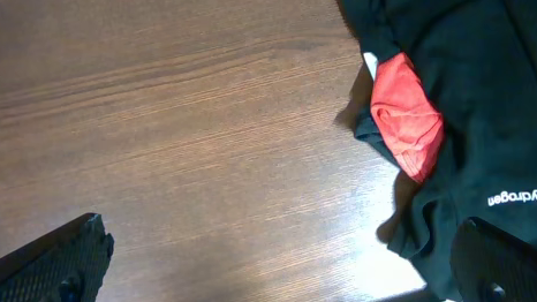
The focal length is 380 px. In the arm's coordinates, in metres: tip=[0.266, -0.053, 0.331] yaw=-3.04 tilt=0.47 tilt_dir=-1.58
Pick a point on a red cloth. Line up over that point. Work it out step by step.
Red cloth: at (409, 121)
Spot straight below the gripper: (264, 139)
Error right in the picture ~ 0.162 m
Error up in the picture ~ 0.021 m
Picture right, in the arm's axes = (cos(yaw), sin(yaw)) = (cos(-3.04), sin(-3.04)) = (-0.995, -0.101)
Picture up, in the arm's axes = (-sin(yaw), cos(yaw)) = (0.101, -0.995)
Move = error right * picture right + error up * picture up = 0.162 * (-0.995, -0.101) + 0.021 * (0.101, -0.995) = (-0.159, -0.037) m
New position = tip + move = (0.266, -0.053) + (-0.159, -0.037) = (0.107, -0.090) m
Length of the move = sqrt((-0.159)**2 + (-0.037)**2) = 0.163 m
Lined up to begin with (within 0.02 m)? 0.163 >= 0.02, so no
